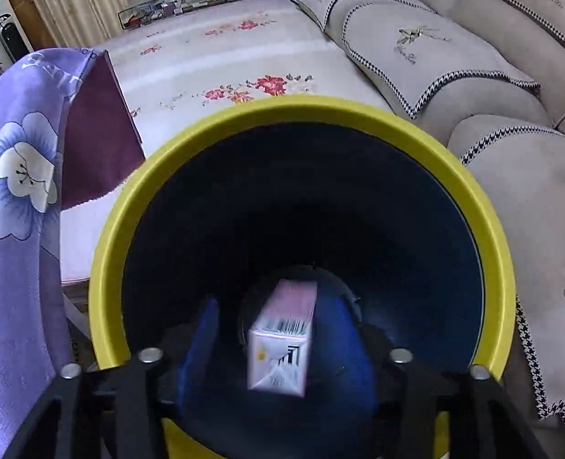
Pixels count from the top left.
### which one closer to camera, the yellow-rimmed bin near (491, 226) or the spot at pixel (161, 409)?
The spot at pixel (161, 409)

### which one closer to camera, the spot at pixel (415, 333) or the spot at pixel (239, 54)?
The spot at pixel (415, 333)

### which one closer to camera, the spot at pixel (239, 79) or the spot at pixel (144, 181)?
The spot at pixel (144, 181)

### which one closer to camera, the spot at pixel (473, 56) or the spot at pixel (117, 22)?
The spot at pixel (473, 56)

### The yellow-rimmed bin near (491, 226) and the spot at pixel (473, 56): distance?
About 81.0 cm

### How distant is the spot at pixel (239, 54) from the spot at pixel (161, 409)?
About 134.2 cm

